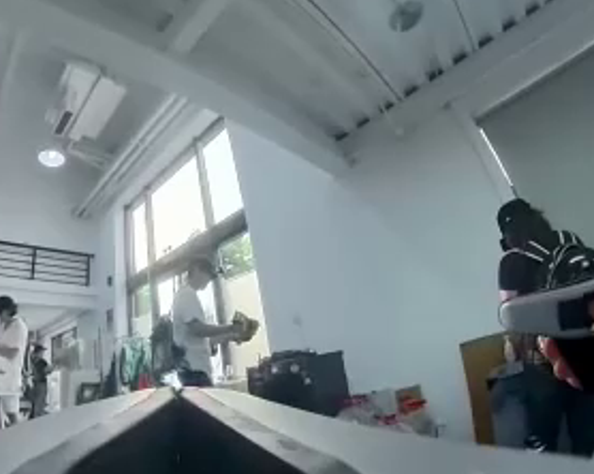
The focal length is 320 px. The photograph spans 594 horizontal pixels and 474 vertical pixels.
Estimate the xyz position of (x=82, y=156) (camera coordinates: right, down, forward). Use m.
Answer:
(-4.201, -1.682, 5.411)

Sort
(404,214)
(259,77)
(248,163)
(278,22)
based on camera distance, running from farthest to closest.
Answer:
(248,163) > (404,214) > (259,77) > (278,22)

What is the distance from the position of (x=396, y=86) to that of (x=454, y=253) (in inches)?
56.09

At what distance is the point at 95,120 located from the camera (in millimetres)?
4853

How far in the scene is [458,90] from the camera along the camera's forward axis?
106.50 inches

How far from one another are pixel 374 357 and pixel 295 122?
6.788 feet

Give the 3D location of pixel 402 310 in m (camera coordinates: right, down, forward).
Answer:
(0.899, 0.604, 2.823)

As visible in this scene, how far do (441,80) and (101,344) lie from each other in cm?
681.2

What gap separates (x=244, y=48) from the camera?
6.417ft

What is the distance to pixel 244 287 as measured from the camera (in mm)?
4260

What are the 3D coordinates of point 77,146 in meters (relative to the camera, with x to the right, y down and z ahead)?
(-4.243, -1.895, 5.306)

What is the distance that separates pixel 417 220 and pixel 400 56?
1310 millimetres

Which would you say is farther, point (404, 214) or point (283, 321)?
point (283, 321)

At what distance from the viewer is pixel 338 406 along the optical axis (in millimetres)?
2368

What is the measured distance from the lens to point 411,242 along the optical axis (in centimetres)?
288.1

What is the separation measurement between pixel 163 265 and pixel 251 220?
2323mm

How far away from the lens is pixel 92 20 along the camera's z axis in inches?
46.26

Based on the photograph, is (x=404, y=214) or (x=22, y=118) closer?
(x=404, y=214)

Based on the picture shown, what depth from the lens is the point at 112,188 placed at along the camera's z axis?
19.752 feet

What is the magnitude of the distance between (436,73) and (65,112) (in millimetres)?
4924

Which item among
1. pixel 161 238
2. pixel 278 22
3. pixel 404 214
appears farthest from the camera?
pixel 161 238

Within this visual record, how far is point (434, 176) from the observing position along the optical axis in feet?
9.328

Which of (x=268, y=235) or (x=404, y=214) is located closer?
(x=404, y=214)
